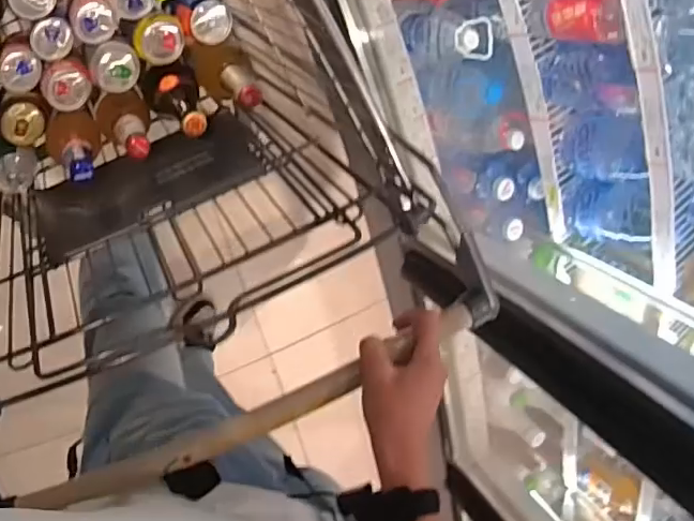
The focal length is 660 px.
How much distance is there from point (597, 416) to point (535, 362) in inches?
5.13

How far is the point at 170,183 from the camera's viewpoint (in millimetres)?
721

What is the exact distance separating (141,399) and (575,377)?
0.556 meters

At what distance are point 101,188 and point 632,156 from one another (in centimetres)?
77.0

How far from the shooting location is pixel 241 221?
4.110 feet

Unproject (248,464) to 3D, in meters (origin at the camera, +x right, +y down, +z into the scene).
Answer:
(-0.083, 0.198, 0.616)

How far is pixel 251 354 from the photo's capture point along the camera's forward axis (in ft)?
5.150

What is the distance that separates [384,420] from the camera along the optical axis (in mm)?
551

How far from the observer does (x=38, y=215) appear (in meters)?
0.731

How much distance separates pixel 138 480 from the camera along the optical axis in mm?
556

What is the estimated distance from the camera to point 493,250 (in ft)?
3.934

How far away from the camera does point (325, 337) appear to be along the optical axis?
1619mm

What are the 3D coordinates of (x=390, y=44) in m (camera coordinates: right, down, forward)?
(0.086, -0.356, 1.086)

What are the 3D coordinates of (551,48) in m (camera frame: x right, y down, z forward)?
(0.344, -0.305, 0.977)

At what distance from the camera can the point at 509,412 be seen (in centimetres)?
140.8
